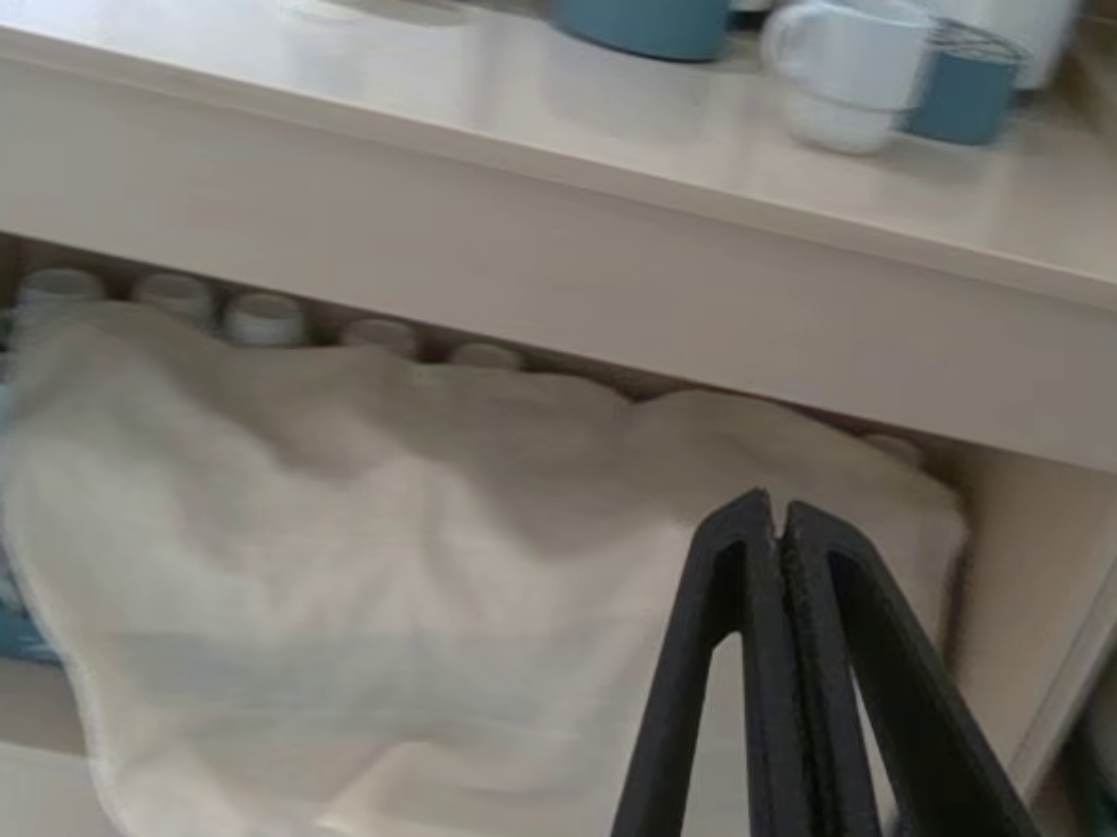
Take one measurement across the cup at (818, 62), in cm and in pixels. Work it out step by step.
Physical size ≈ 9.0 cm
Edges: (761, 49), (922, 87)
Size in the image = √((922 − 761)² + (87 − 49)²) = 165 px
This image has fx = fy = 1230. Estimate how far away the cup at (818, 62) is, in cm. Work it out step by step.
Depth = focal length × physical size ÷ size in the image = 1230 × 9.0 ÷ 165 = 67.1 cm
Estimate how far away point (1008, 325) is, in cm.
62.6
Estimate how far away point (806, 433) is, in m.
0.966
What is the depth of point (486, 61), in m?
0.685
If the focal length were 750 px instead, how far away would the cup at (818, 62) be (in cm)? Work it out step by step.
Depth = focal length × physical size ÷ size in the image = 750 × 9.0 ÷ 165 = 40.9 cm
